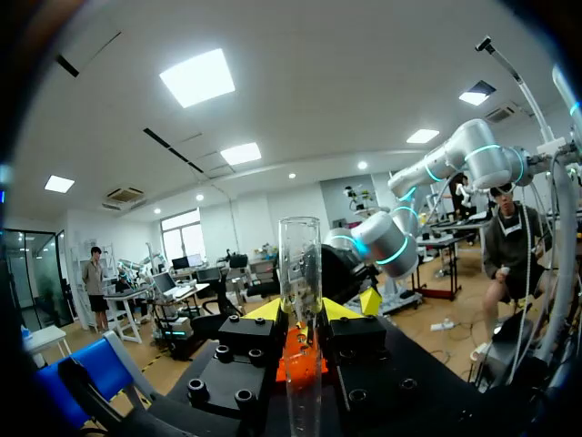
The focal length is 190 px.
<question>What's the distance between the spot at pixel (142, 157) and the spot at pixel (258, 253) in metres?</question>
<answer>around 3.06 m</answer>
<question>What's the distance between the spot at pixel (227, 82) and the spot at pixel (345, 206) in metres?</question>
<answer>around 4.57 m</answer>
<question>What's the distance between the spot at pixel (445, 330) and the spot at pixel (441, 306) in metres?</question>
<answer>around 0.52 m</answer>
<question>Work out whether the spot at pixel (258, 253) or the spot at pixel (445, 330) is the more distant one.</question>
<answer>the spot at pixel (258, 253)</answer>
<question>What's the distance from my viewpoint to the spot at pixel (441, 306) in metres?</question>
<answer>around 1.61 m</answer>
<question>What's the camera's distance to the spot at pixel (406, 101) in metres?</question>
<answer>around 2.09 m</answer>
